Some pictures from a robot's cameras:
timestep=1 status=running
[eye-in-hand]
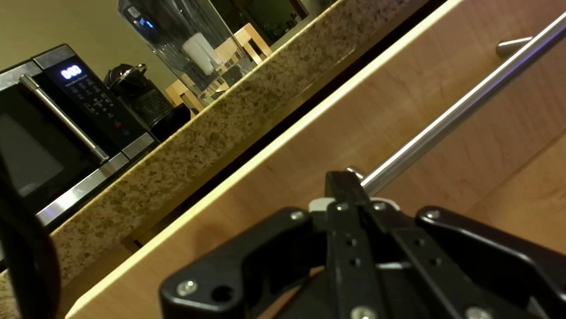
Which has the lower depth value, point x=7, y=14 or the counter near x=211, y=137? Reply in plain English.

The nearer one is the counter near x=211, y=137.

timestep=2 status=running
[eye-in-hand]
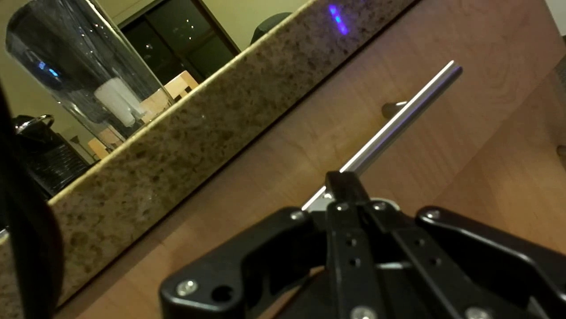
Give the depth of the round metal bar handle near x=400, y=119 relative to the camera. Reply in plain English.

I'd say 0.19 meters.

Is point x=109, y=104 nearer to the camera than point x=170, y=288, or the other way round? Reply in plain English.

Point x=170, y=288 is nearer.

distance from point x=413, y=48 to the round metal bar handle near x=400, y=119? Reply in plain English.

It's about 0.06 meters.

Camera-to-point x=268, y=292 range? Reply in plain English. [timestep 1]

Somewhere near 0.11 meters.

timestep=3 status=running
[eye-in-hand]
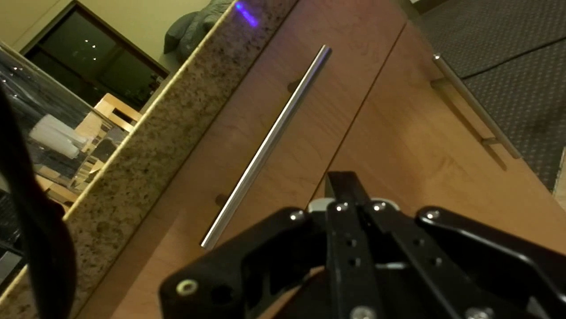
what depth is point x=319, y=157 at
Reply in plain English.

I'd estimate 0.32 meters.

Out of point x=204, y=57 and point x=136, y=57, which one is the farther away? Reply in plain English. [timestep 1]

Point x=136, y=57 is deeper.

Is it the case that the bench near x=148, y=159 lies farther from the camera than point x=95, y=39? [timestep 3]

No.

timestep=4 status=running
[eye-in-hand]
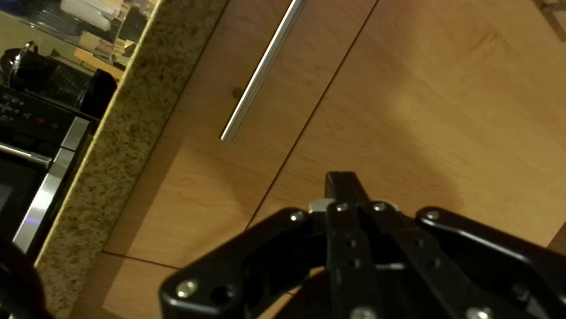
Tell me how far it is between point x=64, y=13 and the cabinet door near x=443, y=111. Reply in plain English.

roughly 0.64 meters

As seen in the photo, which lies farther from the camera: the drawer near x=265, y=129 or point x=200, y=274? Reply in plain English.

The drawer near x=265, y=129 is farther.

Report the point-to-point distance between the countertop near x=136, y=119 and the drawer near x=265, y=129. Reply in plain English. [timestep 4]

Around 0.12 meters, point to point.

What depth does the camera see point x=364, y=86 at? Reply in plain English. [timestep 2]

Depth: 0.21 meters.

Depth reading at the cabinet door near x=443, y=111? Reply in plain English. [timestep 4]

Maybe 0.40 meters.

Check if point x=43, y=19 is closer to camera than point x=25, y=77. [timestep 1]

No.

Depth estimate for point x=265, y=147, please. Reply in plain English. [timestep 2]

0.19 meters or so.

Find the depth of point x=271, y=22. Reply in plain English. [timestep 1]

Estimated at 4.51 meters.

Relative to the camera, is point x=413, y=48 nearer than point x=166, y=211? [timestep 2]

No.

